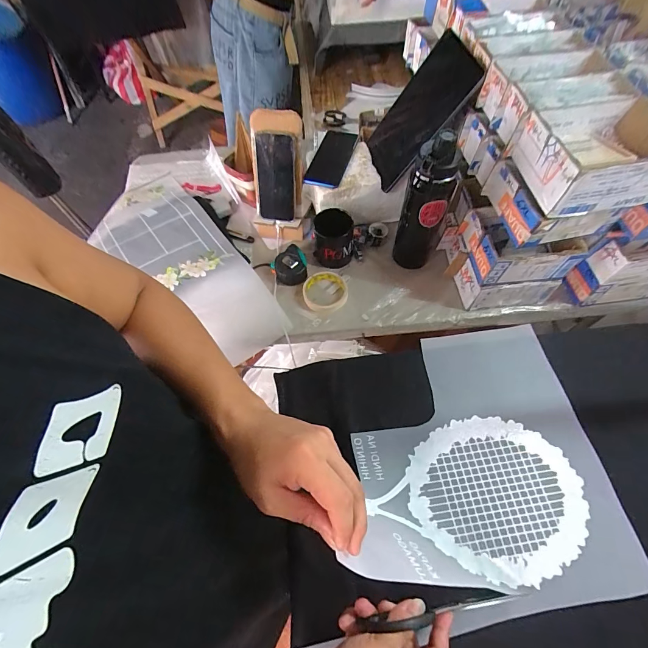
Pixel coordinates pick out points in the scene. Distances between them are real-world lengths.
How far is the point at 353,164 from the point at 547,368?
0.560 m

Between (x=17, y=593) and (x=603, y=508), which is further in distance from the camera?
(x=603, y=508)

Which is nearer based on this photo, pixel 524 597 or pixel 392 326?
pixel 524 597

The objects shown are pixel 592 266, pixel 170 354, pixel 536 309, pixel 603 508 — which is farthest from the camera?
pixel 536 309

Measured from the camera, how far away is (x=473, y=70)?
73.6cm

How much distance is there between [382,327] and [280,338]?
21.0 cm

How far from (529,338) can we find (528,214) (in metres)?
0.190

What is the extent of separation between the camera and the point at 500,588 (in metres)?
0.370

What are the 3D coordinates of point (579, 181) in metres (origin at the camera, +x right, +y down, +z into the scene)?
(0.323, -0.180, 0.440)

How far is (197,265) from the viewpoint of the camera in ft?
2.400

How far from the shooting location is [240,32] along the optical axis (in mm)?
1044

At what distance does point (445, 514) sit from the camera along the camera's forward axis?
1.373ft

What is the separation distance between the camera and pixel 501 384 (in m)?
0.498

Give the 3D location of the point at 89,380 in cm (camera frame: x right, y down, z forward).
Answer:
(-14.3, 3.4, 21.2)

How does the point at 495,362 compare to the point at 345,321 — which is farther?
the point at 345,321

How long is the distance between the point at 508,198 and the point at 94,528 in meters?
0.656

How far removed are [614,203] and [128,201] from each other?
997mm

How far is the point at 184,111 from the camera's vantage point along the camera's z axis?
92.64 inches

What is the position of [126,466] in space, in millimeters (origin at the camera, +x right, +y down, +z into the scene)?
(-130, 94, 228)

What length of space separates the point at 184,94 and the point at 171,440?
2.682 metres

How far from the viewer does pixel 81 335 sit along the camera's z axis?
0.736 feet

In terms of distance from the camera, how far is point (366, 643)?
299 millimetres

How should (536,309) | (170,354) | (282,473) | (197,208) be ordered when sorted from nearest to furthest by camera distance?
1. (282,473)
2. (170,354)
3. (536,309)
4. (197,208)
